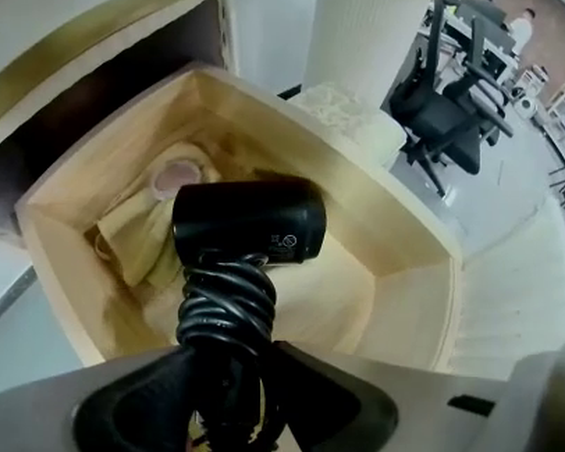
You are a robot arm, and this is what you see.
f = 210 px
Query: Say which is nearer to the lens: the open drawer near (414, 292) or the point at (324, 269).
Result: the open drawer near (414, 292)
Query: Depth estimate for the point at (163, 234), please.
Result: 17.5 centimeters
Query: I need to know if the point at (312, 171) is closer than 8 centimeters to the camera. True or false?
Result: false
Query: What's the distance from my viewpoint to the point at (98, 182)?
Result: 15.4 centimeters
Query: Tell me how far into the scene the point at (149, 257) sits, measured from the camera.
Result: 17.2 centimeters
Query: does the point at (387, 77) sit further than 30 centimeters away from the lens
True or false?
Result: true
